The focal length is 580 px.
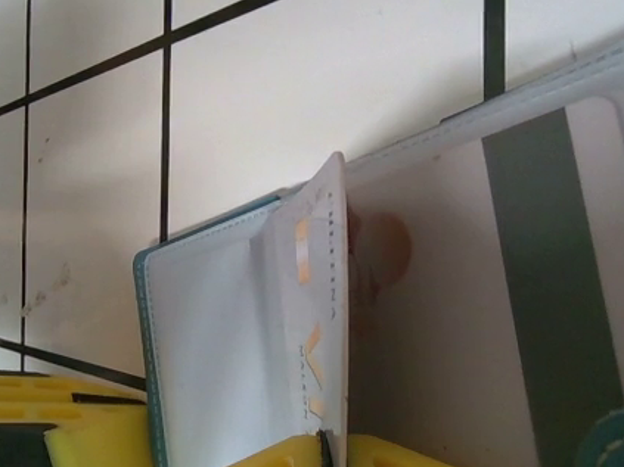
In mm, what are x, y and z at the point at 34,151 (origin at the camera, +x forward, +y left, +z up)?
(230, 108, 32)

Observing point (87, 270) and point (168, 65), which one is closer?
point (168, 65)

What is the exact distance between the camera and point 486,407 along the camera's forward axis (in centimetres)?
9.1

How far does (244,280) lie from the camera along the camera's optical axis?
13.5cm

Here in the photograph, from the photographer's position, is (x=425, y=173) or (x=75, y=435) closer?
(x=425, y=173)

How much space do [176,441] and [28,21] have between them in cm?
18.3

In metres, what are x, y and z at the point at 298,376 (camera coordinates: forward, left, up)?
(0.115, 0.003, -0.028)

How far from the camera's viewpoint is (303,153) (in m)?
0.130

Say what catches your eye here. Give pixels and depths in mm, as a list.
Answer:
- pocket page (213,351): 141 mm
- striped card (545,307): 85 mm
- pale card (320,292): 101 mm

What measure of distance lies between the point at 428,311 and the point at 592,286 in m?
0.028

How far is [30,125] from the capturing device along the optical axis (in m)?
0.234

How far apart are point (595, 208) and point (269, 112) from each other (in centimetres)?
8.0

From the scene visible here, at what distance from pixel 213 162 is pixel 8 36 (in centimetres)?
16.0

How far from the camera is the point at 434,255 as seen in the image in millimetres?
100

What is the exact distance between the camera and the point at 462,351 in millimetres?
95

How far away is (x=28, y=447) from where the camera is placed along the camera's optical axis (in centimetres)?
12.2

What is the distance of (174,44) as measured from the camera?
0.546 feet

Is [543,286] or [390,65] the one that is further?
[390,65]
